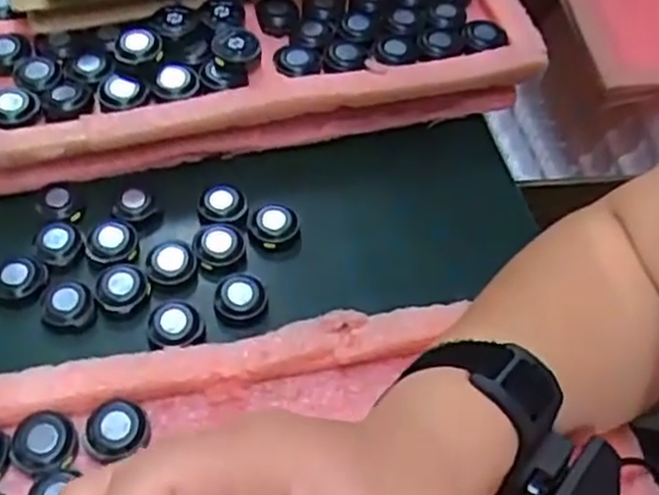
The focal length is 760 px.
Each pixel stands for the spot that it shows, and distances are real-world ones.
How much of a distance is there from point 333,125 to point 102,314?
194mm

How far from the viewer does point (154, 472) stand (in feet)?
0.627

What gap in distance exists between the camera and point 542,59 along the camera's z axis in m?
0.517

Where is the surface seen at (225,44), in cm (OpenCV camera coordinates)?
(-6.5, -12.8, 47.7)

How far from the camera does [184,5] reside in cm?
50.4

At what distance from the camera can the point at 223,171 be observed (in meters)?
0.498

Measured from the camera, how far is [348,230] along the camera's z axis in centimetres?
49.4

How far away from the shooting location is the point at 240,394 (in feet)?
1.272

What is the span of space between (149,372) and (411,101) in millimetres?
249

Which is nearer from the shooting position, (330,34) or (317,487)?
(317,487)

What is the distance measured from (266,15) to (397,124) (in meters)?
0.115

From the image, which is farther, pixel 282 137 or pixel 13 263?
pixel 282 137

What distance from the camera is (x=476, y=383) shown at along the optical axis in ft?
0.948

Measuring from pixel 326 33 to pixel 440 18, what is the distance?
0.080 meters

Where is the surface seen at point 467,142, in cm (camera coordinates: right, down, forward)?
(9.5, -7.3, 53.2)

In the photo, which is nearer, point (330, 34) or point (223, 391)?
point (223, 391)

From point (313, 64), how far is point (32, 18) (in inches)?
7.25

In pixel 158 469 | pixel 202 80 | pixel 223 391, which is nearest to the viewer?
pixel 158 469

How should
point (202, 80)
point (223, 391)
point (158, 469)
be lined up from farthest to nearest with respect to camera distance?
point (202, 80) → point (223, 391) → point (158, 469)

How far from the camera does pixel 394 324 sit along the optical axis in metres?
0.406

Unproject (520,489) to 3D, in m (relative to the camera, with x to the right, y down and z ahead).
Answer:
(0.072, 0.092, 0.295)

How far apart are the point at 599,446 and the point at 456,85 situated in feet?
0.875

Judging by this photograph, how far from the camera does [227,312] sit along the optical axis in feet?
1.390
